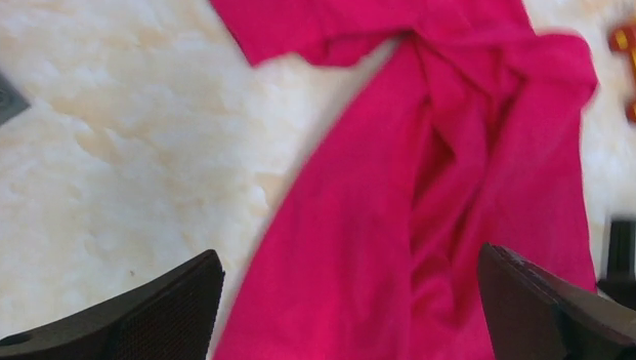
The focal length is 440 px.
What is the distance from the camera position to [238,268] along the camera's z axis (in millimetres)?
285

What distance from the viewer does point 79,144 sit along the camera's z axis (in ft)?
0.89

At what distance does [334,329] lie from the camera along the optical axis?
0.28 metres

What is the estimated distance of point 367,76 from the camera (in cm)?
31.7

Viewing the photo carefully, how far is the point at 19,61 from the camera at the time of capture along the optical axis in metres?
0.27

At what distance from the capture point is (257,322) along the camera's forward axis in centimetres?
27.3

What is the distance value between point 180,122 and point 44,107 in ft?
0.24

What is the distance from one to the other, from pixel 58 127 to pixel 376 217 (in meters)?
0.20

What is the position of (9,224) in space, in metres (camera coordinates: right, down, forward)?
(-0.172, 0.025, 0.260)

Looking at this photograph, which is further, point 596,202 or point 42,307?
point 596,202

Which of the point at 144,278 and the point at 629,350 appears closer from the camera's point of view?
the point at 629,350

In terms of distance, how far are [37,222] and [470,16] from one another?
0.30 meters

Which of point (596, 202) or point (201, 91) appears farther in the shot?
point (596, 202)

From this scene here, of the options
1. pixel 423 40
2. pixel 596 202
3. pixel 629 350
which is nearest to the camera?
pixel 629 350

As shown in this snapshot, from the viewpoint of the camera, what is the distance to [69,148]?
270 millimetres

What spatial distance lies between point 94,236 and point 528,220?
11.22 inches

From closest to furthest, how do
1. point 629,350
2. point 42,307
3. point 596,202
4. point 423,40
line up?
point 629,350
point 42,307
point 423,40
point 596,202

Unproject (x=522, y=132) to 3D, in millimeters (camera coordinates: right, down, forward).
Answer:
(149, -34, 312)

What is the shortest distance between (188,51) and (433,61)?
16.3 cm

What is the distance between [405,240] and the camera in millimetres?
289

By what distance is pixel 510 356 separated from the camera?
0.364ft

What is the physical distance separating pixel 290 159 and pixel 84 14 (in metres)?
0.15

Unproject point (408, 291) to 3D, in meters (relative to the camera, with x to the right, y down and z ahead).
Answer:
(0.059, 0.072, 0.280)
